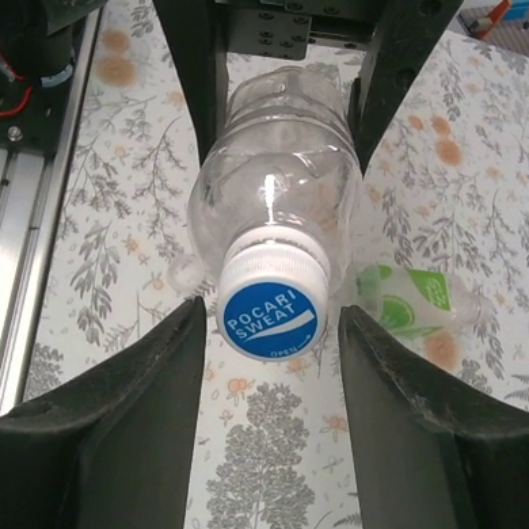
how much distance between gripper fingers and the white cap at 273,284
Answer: 2.0 cm
